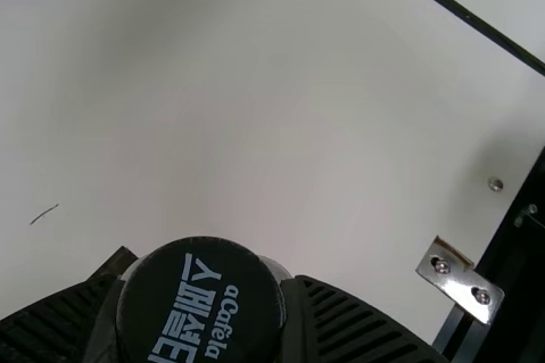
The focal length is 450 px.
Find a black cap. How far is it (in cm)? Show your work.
Position in the image: (201, 314)
Edges: (124, 348), (279, 288)
Span in pixels = √((279 - 124)² + (348 - 288)²) = 166 px
Actual span ≈ 4.0 cm
Depth = focal length × actual span / span in pixels = 450 × 4.0 / 166 = 10.8 cm
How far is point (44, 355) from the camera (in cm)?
9.0
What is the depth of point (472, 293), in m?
0.349
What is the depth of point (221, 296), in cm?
10.8
